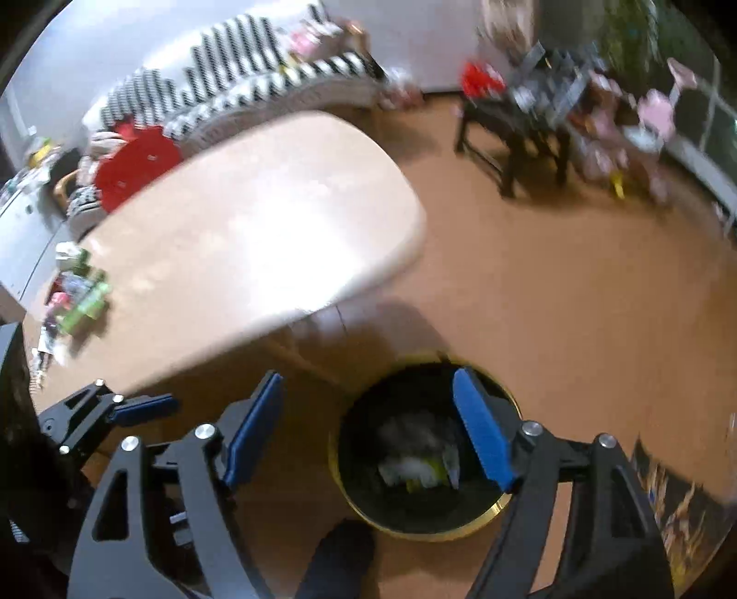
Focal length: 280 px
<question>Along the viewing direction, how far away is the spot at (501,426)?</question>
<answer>78 mm</answer>
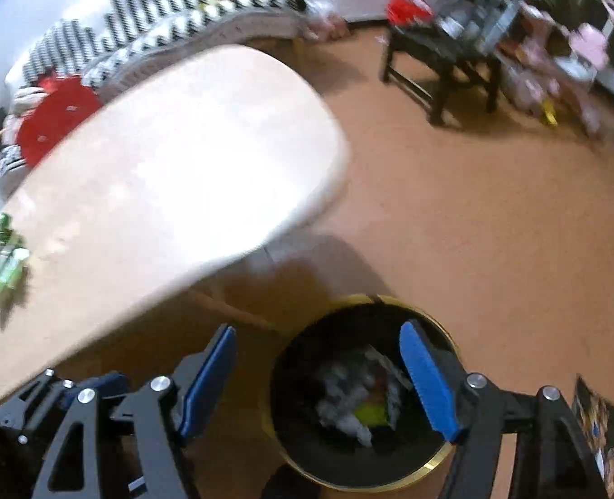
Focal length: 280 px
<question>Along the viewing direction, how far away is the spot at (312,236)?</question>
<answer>707 mm</answer>
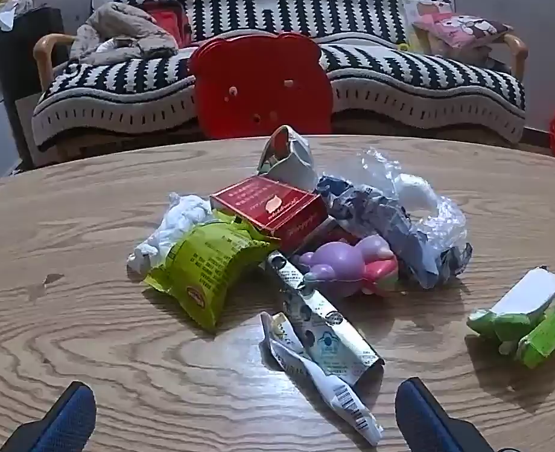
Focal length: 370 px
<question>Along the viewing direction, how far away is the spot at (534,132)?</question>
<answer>1911 mm</answer>
